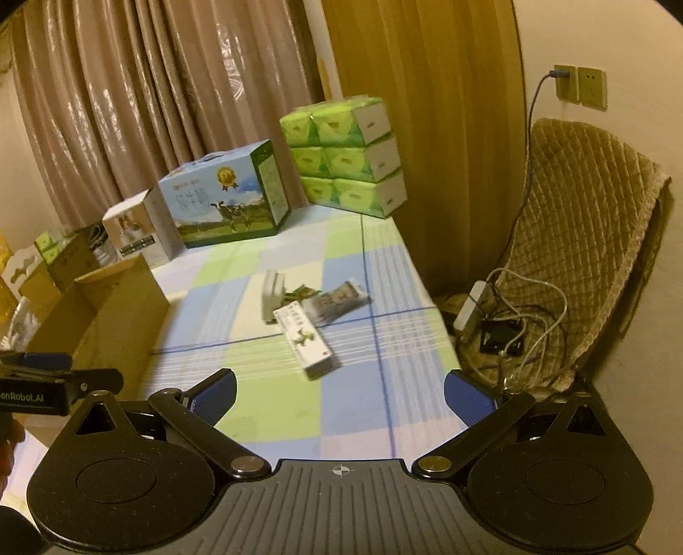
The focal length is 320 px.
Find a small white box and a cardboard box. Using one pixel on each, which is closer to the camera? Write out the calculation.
Small white box: pixel (314, 355), depth ≈ 38.2 cm
Cardboard box: pixel (141, 226), depth ≈ 66.8 cm
Depths: 38.2 < 66.8
Answer: small white box
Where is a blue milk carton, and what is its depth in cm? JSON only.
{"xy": [221, 197], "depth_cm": 66.8}
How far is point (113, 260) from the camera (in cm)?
145.1
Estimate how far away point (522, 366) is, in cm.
64.0
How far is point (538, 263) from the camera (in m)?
0.72
